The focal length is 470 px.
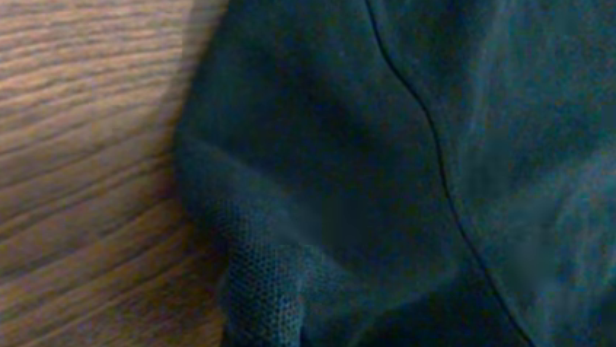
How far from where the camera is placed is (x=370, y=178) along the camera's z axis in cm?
15.5

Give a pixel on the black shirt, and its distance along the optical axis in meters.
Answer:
(463,137), 0.175 meters

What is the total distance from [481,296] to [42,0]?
166 mm

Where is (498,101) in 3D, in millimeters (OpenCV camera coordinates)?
(76, -29, 194)

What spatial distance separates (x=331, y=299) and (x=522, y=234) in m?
0.100

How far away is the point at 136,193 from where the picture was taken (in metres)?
0.112

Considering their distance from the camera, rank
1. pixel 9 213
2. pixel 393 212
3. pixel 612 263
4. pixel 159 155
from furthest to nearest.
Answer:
pixel 612 263 > pixel 393 212 > pixel 159 155 > pixel 9 213

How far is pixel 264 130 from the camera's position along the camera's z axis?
0.136 metres

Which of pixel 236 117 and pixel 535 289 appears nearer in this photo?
pixel 236 117

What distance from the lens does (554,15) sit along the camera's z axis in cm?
22.0

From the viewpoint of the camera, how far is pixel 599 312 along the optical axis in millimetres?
226

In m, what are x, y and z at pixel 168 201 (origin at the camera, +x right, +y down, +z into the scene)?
(-0.035, 0.007, 0.116)

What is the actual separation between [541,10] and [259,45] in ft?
0.473

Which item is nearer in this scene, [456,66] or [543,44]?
[456,66]

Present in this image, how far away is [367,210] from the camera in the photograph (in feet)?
0.502

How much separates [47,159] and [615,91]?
0.818 ft

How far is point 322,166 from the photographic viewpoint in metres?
0.146

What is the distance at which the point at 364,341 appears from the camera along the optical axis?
0.151 metres
